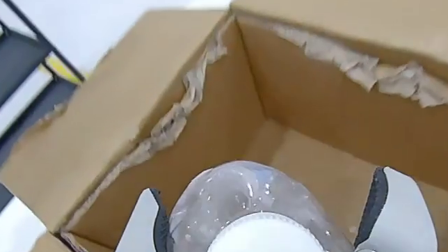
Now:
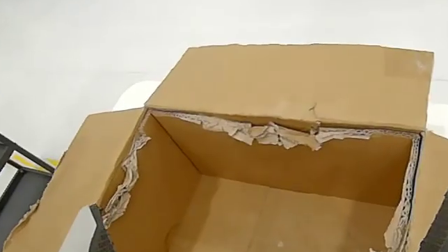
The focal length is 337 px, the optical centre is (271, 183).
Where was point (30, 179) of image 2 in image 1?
[62, 89]
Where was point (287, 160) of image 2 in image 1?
[404, 127]
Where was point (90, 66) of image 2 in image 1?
out of view
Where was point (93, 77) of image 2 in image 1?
out of view
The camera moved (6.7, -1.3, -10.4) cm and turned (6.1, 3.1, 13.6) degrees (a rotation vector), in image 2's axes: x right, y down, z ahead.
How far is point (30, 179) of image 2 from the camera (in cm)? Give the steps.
In image 1: (62, 89)
Lens distortion: small
Corrected for the turn = (62, 89) rotated by (-6.1, -3.1, -13.6) degrees = (27, 178)
Parallax in x = 27 - 30 = -3 px, too small to triangulate
Estimated depth ≈ 157.0 cm
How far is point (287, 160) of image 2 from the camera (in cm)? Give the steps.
In image 1: (404, 127)
Lens distortion: small
Corrected for the turn = (404, 127) rotated by (-6.1, -3.1, -13.6) degrees = (370, 137)
Parallax in x = 370 - 287 = 83 px
Pixels from centre = 370 - 271 = 99 px
Depth = (focal length · move right - pixels from centre · move ahead) / parallax = (337 · 6.7 - 99 · (-10.4)) / 83 = (2257.9 - (-1029.6)) / 83 = 3287.5 / 83 = 39.6 cm
